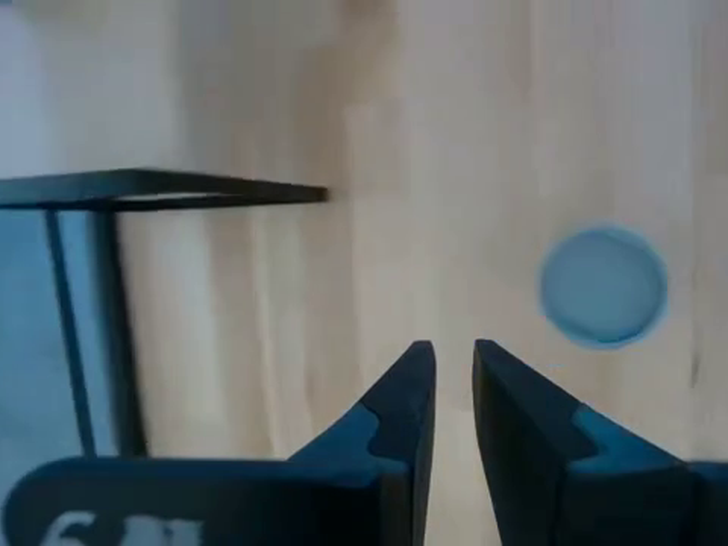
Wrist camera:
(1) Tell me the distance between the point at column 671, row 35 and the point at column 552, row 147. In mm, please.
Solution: Approximately 93 mm.
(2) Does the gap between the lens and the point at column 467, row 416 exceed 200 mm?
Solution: Yes.
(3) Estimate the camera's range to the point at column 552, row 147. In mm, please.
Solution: Approximately 319 mm.
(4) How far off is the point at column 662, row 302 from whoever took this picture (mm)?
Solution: Approximately 237 mm.
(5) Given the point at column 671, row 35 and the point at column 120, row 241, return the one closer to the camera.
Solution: The point at column 671, row 35.
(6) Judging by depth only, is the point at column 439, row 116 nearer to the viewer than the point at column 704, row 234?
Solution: No.
